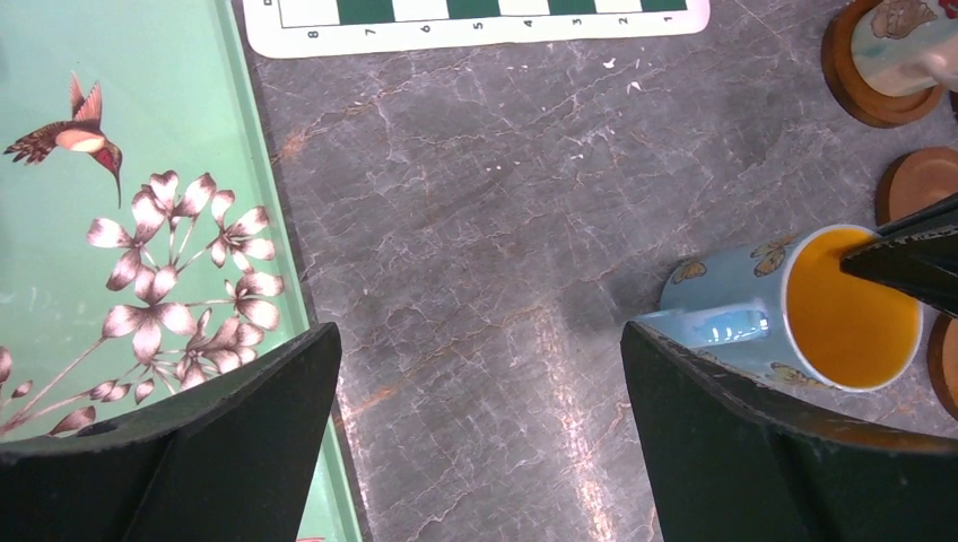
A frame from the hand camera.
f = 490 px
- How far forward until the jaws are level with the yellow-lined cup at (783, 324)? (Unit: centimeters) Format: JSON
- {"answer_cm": 5}
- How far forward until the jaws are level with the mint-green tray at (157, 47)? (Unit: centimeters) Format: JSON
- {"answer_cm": 22}
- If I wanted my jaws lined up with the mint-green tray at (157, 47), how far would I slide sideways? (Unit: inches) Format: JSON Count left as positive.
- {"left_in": 8}
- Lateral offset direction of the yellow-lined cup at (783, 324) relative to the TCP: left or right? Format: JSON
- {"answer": "right"}
